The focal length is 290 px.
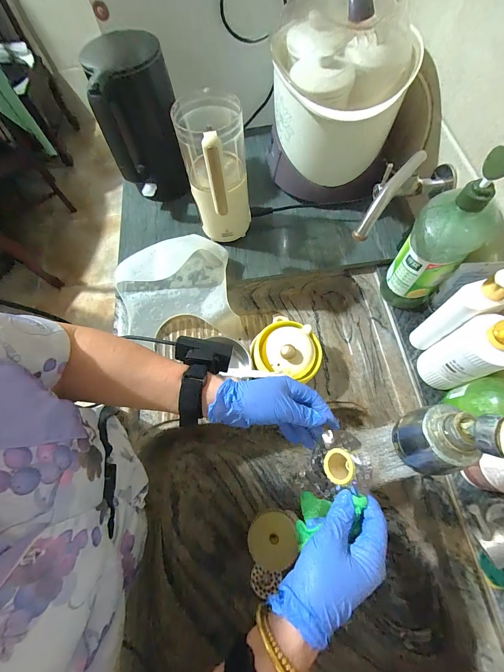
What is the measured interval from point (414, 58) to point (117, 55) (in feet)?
1.68

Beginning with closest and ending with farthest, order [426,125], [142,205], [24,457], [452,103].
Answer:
[24,457] → [452,103] → [426,125] → [142,205]

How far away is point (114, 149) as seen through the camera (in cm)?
54.8

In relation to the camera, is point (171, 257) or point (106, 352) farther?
point (171, 257)

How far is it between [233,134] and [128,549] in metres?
0.56

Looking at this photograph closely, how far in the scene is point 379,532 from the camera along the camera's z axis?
267 millimetres

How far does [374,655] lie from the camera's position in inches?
19.87

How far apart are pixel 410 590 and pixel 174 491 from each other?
0.48 metres

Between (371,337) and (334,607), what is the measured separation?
0.44 m

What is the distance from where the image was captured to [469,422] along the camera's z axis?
0.646 ft

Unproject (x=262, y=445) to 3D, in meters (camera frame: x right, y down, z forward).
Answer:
(0.025, 0.249, 0.650)

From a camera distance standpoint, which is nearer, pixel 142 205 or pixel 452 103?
pixel 452 103

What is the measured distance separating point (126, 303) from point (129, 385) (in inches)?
12.75

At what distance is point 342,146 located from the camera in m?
0.58

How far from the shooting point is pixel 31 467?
191 mm

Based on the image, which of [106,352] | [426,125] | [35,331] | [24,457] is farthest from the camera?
[426,125]

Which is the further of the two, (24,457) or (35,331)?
(35,331)

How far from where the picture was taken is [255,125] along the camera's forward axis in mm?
760

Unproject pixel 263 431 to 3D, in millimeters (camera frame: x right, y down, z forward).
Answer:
(27, 213, 638)

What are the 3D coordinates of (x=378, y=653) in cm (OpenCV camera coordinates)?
(22.4, 56.2, 50.6)

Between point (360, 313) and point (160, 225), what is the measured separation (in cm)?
50.3

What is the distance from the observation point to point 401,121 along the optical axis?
0.53 metres

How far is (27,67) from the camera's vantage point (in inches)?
74.50
